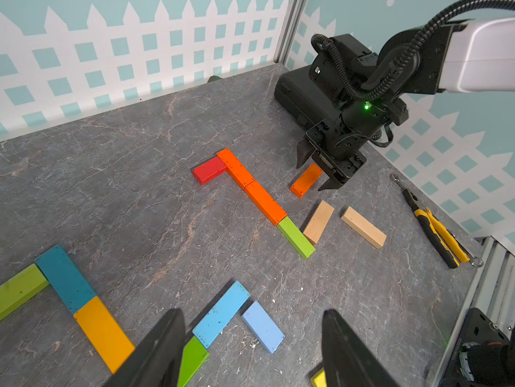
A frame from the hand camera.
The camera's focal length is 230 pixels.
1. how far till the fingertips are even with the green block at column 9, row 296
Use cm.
13.2 centimetres
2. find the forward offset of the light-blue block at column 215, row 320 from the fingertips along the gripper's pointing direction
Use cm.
14.4 centimetres
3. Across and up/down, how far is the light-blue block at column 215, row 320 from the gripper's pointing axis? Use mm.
49 millimetres left, then 201 millimetres down
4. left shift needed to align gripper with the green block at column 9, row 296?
yep
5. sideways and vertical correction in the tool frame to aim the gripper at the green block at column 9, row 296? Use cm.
28.9 centimetres left, then 14.2 centimetres down
